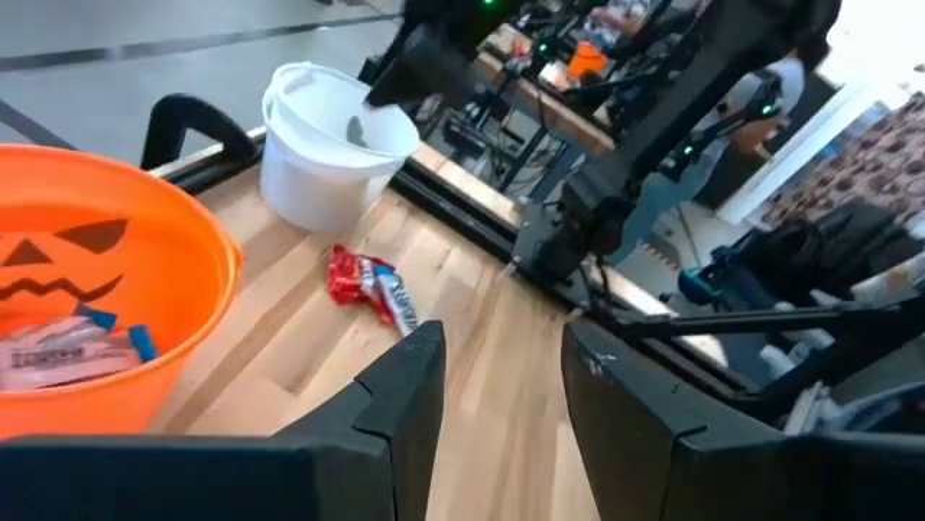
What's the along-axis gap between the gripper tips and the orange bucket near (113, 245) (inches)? 6.6 inches
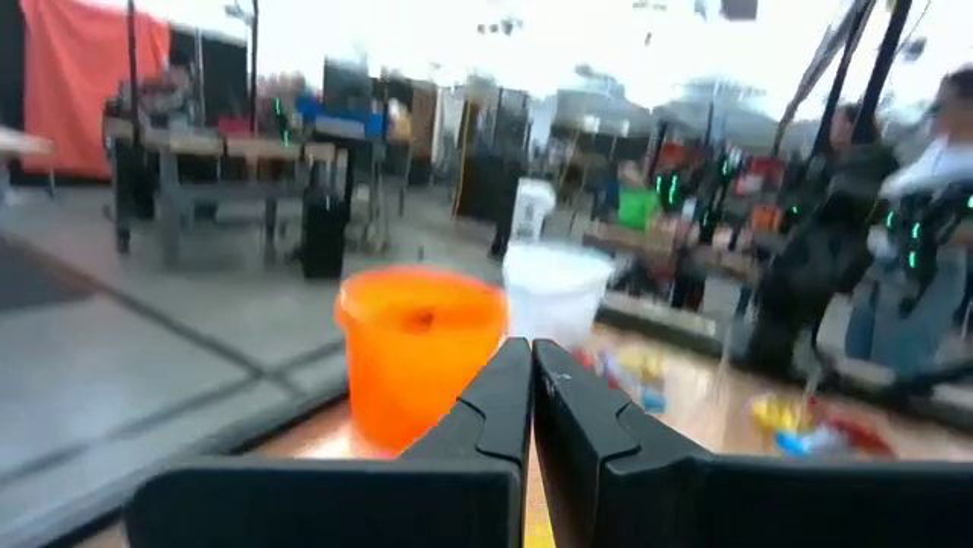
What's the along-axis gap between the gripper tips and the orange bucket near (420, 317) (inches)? 13.8 inches
